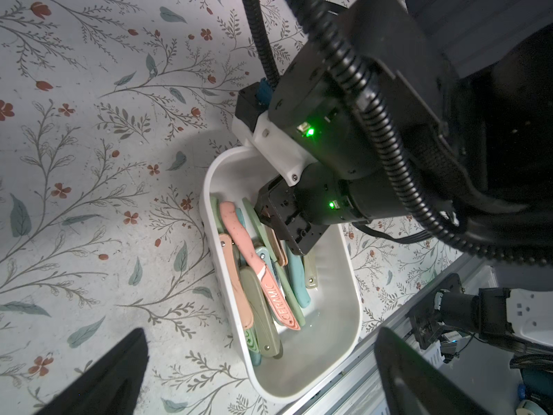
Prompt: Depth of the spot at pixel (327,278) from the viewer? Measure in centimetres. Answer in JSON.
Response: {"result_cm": 33.1}

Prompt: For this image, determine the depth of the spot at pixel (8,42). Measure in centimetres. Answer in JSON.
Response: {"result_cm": 19.7}

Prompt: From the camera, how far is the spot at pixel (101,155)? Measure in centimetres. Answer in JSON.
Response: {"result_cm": 22.4}

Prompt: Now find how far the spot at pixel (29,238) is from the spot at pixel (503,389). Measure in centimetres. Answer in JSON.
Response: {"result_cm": 94.5}

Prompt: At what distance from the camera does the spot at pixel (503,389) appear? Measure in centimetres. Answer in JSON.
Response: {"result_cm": 60.0}

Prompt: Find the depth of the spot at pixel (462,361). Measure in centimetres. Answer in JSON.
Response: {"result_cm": 52.5}

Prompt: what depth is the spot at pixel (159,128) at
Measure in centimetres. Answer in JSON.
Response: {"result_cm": 25.9}

